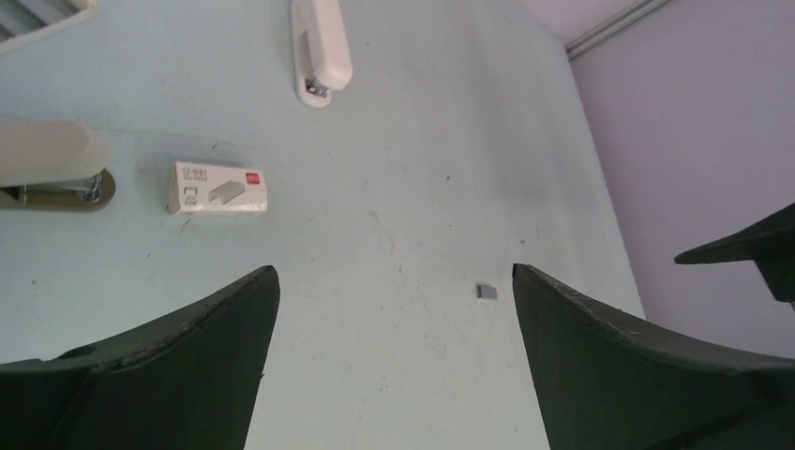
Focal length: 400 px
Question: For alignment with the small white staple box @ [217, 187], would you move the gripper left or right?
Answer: left

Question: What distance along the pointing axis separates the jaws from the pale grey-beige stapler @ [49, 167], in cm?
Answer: 4.5 cm

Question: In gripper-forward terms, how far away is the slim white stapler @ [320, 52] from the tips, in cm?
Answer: 21.7 cm

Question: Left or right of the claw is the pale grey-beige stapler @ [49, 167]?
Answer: left

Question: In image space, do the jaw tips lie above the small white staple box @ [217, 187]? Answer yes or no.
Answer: no

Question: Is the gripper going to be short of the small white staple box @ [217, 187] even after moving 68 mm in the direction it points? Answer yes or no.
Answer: yes

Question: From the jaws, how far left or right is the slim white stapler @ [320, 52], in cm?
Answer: left: 5.9 cm

